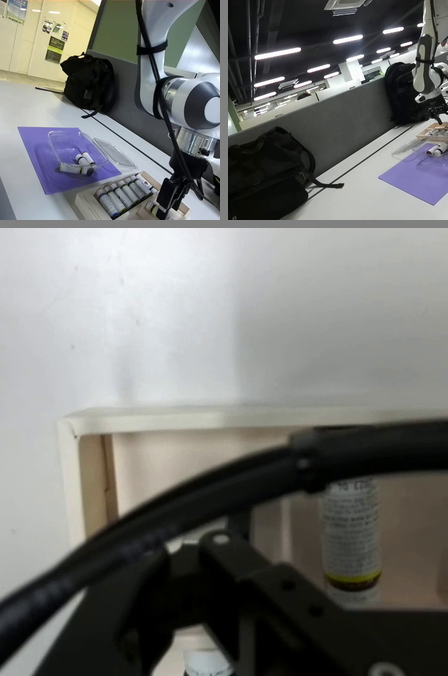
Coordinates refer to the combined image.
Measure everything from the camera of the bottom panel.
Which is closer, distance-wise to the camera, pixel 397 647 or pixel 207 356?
pixel 397 647

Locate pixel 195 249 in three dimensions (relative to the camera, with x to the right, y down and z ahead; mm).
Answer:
(-10, -75, 172)

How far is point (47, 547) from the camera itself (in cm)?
19.7

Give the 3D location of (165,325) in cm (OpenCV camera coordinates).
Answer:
(-2.2, -4.9, 18.0)

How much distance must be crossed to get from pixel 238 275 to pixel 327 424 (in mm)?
65

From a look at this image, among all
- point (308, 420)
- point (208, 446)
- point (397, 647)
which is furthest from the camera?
point (208, 446)

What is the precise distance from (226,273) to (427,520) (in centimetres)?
12.9

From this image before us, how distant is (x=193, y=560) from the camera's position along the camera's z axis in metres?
0.120

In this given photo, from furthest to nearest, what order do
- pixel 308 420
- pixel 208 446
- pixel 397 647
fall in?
pixel 208 446
pixel 308 420
pixel 397 647

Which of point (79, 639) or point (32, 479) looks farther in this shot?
point (32, 479)

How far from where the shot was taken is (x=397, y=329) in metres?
0.172

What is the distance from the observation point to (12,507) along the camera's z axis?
0.197 metres

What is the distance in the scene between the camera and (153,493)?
19.2cm

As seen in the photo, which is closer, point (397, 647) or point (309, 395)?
point (397, 647)

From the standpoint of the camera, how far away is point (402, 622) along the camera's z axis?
8.9 centimetres

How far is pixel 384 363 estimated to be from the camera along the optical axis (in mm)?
175

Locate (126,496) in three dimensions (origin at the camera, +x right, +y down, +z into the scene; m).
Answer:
(-0.039, 0.018, 0.192)

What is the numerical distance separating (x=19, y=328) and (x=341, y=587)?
0.526 feet

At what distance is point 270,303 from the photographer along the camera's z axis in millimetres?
174

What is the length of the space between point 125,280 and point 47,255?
1.14 inches

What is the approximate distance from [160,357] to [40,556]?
96mm

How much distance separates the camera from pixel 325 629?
79 millimetres

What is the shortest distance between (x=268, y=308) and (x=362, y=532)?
93 mm
